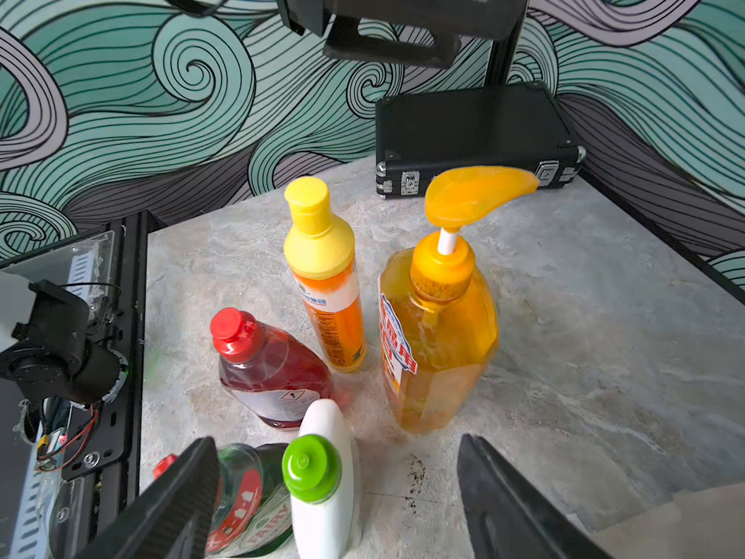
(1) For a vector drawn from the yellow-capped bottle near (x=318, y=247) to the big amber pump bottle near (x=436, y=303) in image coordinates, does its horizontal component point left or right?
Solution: Right.
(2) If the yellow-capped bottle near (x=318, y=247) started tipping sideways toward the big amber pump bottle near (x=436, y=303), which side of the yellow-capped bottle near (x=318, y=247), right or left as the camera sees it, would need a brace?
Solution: Right.
